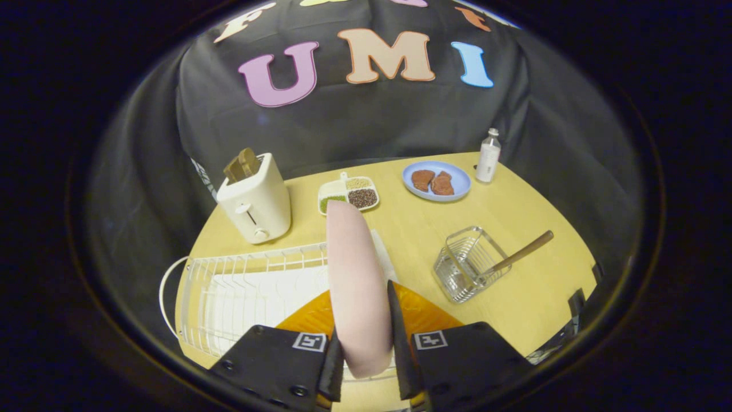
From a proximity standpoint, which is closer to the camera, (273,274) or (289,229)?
(273,274)

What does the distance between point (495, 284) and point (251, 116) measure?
0.940 meters

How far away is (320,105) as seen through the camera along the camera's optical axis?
0.580 metres

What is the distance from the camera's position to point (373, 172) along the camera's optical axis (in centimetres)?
63.3

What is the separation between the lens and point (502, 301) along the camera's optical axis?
0.239 meters

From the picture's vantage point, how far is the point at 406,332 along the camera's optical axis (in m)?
0.071

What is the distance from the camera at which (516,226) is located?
0.371 metres

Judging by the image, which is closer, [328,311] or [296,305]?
[328,311]

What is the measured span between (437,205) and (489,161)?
0.245m

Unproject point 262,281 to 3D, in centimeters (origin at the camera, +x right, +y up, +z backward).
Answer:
(-21.7, -15.6, -30.9)

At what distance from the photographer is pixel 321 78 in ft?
1.618

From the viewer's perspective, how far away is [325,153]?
73.7 cm

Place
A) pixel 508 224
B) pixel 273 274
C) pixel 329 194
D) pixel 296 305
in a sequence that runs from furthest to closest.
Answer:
pixel 329 194 → pixel 508 224 → pixel 273 274 → pixel 296 305

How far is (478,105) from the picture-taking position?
63.3 cm

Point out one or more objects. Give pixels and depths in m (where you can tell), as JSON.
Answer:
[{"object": "white wire dish rack", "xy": [240, 286]}, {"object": "small wire basket", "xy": [466, 269]}, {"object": "wooden table", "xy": [514, 309]}, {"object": "white bottle", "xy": [488, 155], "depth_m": 0.459}, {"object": "cream toaster", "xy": [254, 203], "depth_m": 0.320}, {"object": "pale pink plate", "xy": [354, 269]}]

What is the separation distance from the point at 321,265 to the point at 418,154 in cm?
70.6

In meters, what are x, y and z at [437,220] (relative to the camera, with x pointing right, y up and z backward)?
(0.159, -0.017, -0.424)

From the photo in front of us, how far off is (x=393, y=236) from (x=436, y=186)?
0.229 meters
